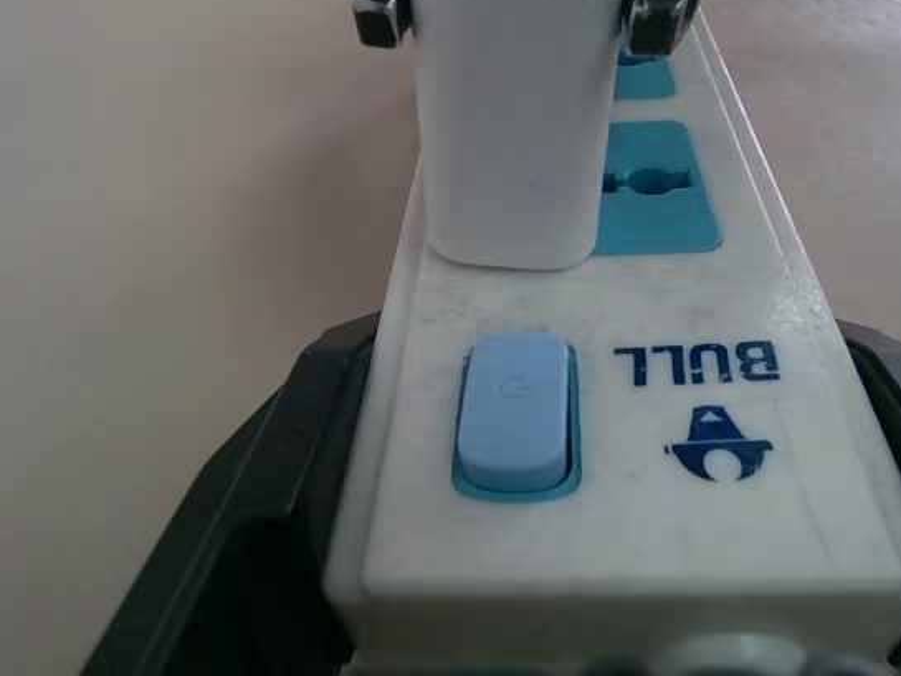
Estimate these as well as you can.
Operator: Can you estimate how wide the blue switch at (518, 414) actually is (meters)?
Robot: 0.011 meters
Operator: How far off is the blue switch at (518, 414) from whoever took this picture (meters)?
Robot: 0.068 meters
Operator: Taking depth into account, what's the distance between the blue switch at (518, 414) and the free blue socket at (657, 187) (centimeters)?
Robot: 5.0 centimeters
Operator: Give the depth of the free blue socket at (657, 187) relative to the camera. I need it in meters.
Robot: 0.103 meters
